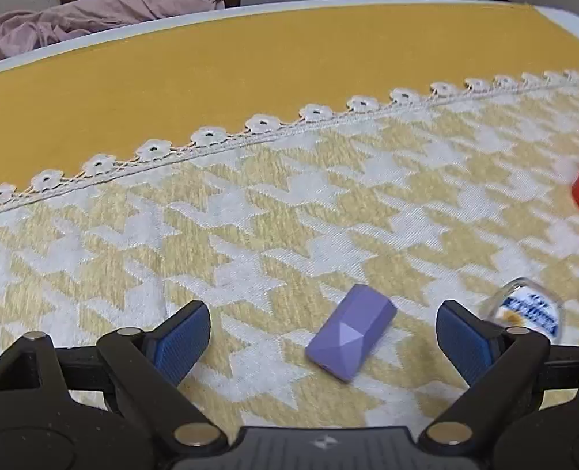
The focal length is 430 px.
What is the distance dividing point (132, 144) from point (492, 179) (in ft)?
0.729

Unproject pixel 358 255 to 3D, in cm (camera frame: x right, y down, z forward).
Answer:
(3.3, 1.0, 20.4)

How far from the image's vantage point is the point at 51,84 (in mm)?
295

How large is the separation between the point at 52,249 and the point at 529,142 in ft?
1.010

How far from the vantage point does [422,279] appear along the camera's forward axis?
0.195 meters

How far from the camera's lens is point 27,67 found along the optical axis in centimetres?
31.6

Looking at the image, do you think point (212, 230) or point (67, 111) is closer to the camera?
point (212, 230)

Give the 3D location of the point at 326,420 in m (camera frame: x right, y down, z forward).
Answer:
(0.013, 0.072, 0.154)

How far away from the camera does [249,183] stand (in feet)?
0.759

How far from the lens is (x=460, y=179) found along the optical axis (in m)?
0.239

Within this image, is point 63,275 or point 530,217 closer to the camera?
point 63,275

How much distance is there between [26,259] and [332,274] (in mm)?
156

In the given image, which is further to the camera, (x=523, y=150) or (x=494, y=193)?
(x=523, y=150)

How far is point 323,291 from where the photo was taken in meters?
0.191

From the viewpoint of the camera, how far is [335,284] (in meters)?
0.194

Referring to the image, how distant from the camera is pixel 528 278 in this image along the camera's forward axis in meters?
0.182

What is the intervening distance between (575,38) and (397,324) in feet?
1.561

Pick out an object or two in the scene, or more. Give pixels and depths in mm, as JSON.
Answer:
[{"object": "purple block", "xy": [351, 340], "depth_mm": 163}]
